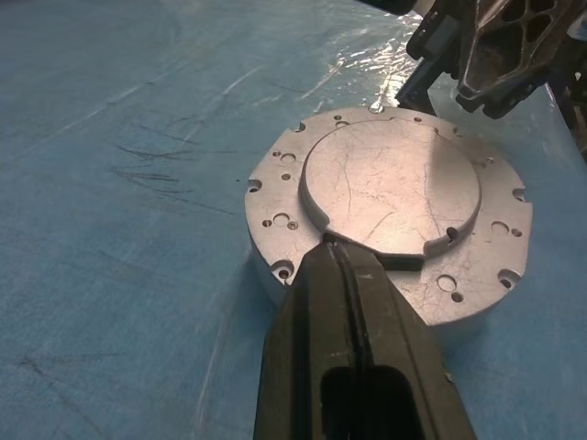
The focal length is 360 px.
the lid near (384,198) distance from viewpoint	114 millimetres
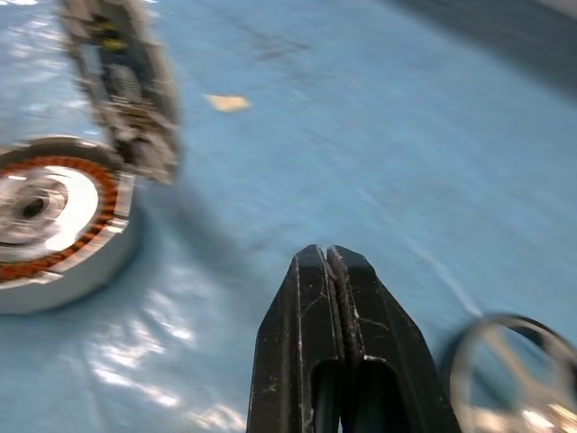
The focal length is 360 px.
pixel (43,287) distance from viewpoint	155 millimetres
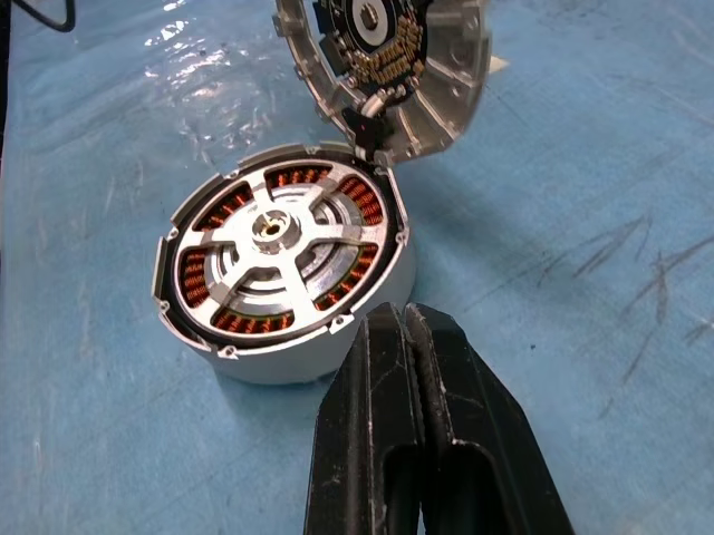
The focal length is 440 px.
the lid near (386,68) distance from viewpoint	138 millimetres
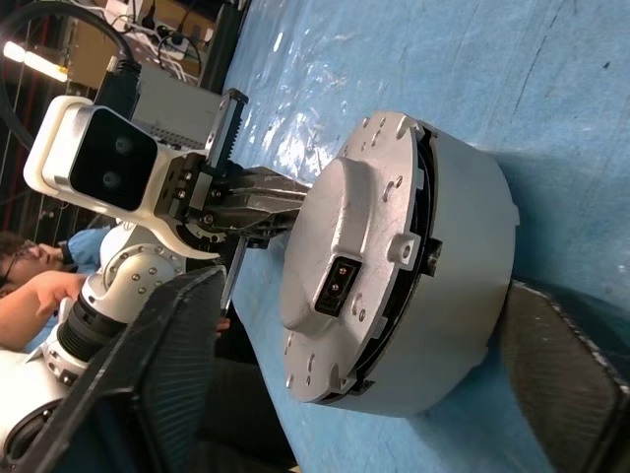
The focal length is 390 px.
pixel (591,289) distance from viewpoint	90 millimetres
